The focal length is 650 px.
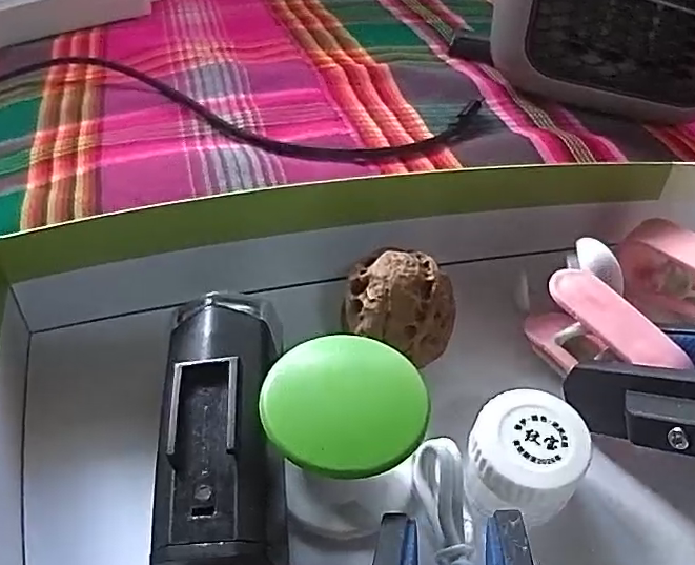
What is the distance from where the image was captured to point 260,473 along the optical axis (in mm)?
123

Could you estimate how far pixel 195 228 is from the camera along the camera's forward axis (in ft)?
0.54

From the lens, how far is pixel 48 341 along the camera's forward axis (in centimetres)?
16.7

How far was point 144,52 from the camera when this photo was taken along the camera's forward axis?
0.991 feet

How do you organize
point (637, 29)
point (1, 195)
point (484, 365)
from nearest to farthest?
1. point (484, 365)
2. point (1, 195)
3. point (637, 29)

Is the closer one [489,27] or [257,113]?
[257,113]

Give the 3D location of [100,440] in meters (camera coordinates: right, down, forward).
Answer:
(-0.061, 0.036, 0.147)

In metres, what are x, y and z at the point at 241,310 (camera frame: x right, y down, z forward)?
(-0.025, 0.006, 0.150)

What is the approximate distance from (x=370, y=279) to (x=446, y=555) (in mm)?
66

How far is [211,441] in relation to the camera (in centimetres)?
12.6

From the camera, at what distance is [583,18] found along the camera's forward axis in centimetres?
24.8

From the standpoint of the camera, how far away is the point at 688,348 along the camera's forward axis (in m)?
0.15

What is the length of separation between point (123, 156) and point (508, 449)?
0.574ft

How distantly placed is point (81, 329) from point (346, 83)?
16.7cm

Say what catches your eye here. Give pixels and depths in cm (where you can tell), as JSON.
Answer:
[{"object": "grey USB cable", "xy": [449, 546]}, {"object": "white cap", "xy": [530, 457], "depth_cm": 12.8}]

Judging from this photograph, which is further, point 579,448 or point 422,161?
point 422,161

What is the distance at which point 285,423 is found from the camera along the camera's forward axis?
0.388ft

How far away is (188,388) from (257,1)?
0.30 m
